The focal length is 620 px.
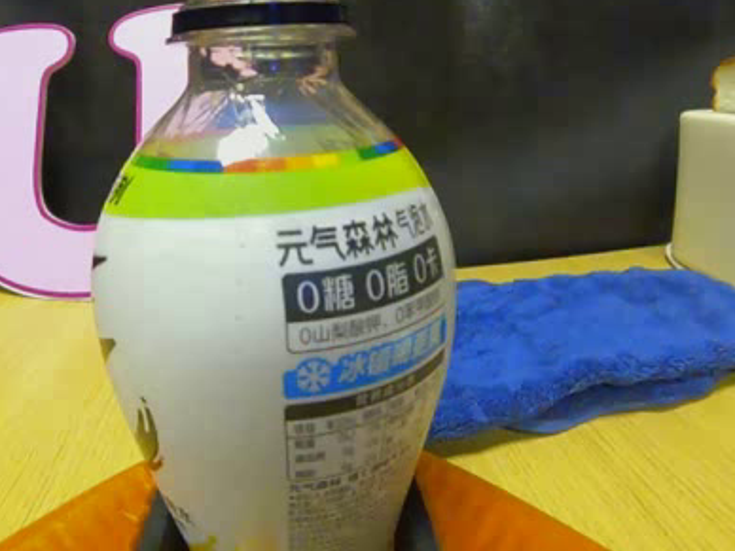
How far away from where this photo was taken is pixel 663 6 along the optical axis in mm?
510

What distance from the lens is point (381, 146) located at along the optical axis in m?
0.084

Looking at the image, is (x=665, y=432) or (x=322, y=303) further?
(x=665, y=432)

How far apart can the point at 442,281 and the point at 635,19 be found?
571mm

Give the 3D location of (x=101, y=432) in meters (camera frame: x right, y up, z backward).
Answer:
(-0.130, -0.095, -0.277)

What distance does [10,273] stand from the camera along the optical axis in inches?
19.08

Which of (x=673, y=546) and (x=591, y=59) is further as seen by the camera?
(x=591, y=59)

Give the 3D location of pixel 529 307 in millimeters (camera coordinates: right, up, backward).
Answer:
(99, -24, -364)

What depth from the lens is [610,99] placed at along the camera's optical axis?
0.539m

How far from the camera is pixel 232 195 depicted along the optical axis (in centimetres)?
7.3

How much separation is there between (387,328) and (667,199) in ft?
2.005

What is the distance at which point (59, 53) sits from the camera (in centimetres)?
44.3

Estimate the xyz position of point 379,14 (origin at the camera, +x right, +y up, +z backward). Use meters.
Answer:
(0.015, 0.250, -0.470)

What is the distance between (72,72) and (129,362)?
1.596ft

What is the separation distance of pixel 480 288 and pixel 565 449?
0.170 meters

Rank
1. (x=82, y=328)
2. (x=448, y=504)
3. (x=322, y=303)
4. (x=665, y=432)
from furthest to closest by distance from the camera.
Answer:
(x=82, y=328), (x=665, y=432), (x=448, y=504), (x=322, y=303)

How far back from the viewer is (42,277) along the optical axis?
0.489 m

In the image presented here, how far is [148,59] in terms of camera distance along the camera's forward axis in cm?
45.4

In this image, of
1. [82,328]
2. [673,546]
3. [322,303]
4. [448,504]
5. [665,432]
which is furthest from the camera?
[82,328]

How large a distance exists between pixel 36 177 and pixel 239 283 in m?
0.495

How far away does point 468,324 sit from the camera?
344mm

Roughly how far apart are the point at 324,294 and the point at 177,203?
0.023 m

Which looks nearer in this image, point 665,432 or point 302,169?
point 302,169
